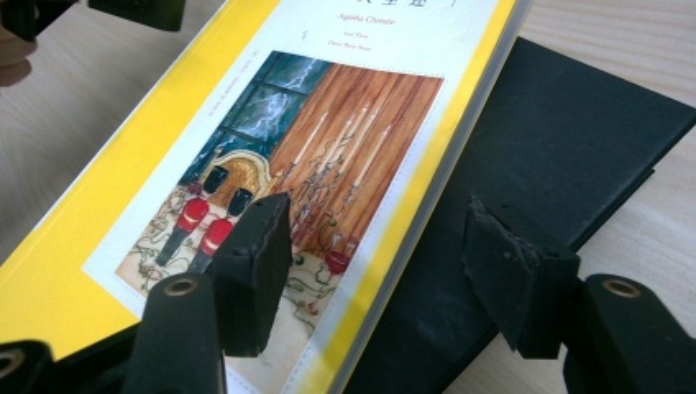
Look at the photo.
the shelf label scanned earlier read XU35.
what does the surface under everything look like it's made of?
light wood
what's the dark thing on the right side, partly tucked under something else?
a black book
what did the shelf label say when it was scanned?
the shelf label said XU35.
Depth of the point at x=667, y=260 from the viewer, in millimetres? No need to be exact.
I'd estimate 124 millimeters.
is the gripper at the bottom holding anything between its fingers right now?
no, its fingers are open
